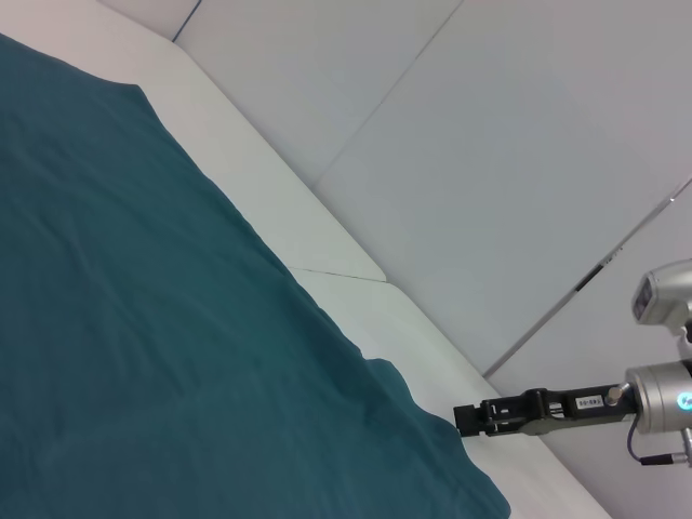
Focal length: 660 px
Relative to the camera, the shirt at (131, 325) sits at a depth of 40.5 cm.
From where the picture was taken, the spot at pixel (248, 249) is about 62.0 cm away.
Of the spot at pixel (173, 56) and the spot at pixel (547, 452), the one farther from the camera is the spot at pixel (173, 56).
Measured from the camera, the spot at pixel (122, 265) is 45.2 cm away.
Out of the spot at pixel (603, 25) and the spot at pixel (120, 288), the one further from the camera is the spot at pixel (603, 25).
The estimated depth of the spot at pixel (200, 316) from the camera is 46.8 cm.
